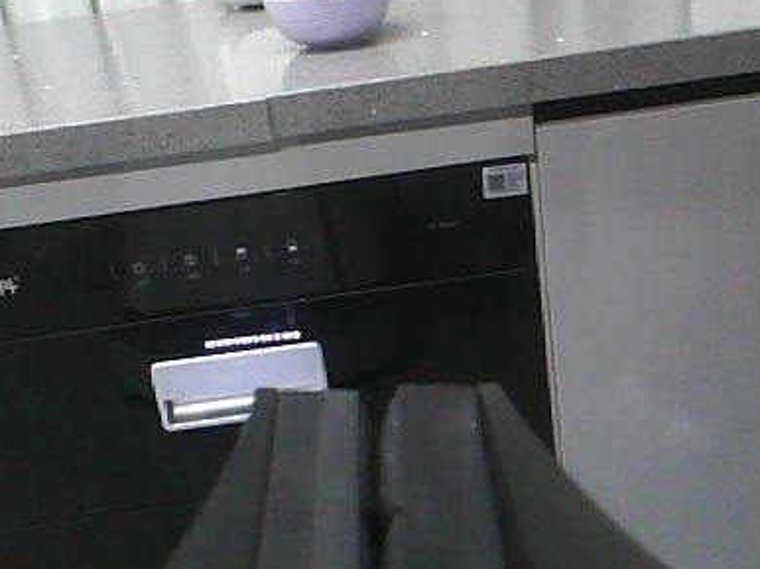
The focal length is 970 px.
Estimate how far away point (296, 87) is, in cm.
84.7
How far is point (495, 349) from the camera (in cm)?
93.1
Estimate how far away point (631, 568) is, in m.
0.078
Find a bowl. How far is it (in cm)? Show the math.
Position in the image: (329, 12)
Opposite edges: (274, 21), (389, 2)
Span in the image = √((389 - 274)² + (21 - 2)²) = 117 px
True span ≈ 11.4 cm
Depth = focal length × true span / span in the image = 970 × 11.4 / 117 = 94.5 cm
